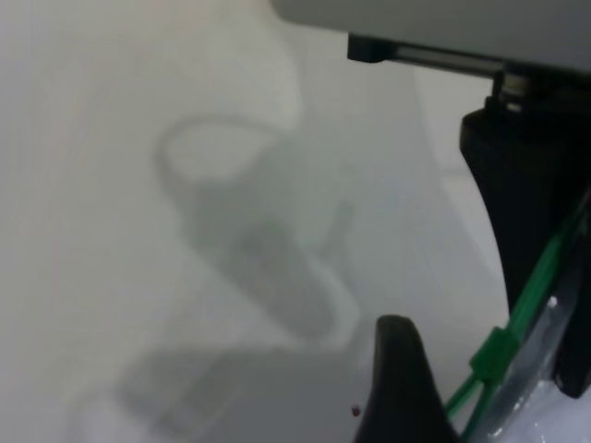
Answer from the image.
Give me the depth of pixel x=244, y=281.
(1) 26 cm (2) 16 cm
(1) 26 cm
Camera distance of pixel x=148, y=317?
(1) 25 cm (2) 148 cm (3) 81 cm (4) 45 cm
(1) 25 cm
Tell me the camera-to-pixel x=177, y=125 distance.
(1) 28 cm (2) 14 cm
(1) 28 cm
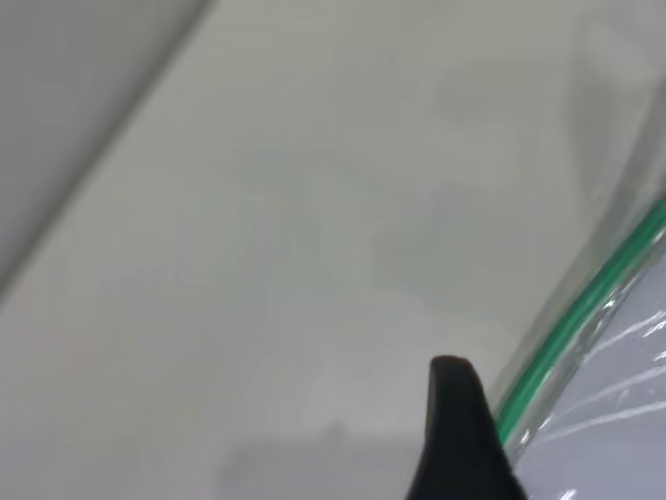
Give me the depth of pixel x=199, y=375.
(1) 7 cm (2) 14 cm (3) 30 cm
(3) 30 cm
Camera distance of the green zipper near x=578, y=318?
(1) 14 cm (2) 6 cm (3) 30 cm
(3) 30 cm
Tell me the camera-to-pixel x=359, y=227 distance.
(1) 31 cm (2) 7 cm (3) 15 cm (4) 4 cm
(1) 31 cm
